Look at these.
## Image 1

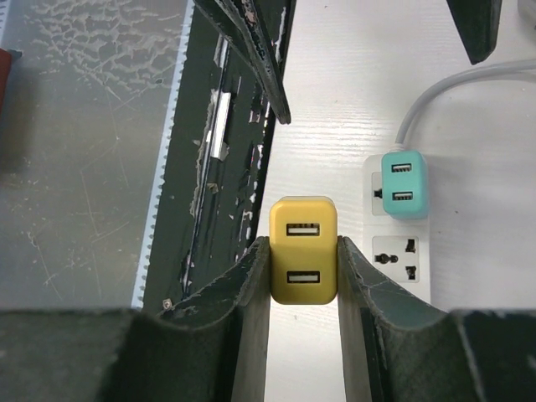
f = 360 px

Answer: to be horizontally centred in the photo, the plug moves left.
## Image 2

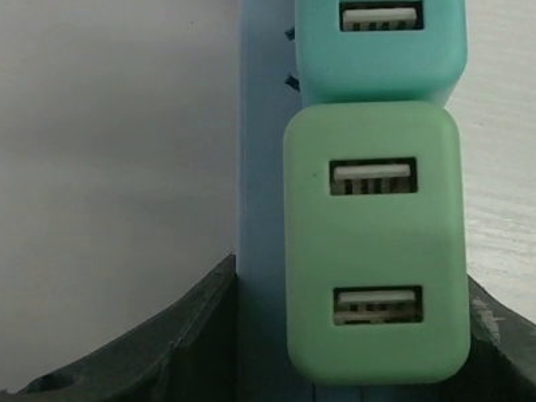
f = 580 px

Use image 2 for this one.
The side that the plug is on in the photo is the right.
